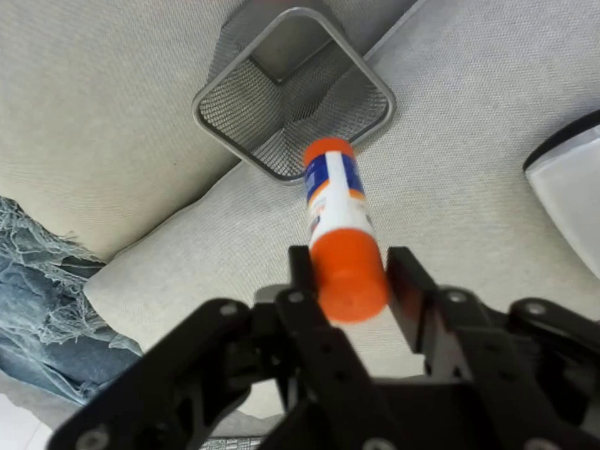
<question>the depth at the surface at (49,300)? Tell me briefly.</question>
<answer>The surface at (49,300) lies at roughly 731 mm from the camera.</answer>
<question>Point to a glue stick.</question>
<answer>(339,206)</answer>
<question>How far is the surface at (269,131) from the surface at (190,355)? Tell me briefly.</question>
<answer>Between the surface at (269,131) and the surface at (190,355), the distance is 264 mm.</answer>
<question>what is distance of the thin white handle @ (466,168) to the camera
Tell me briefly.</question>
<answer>I can't see the thin white handle here.</answer>
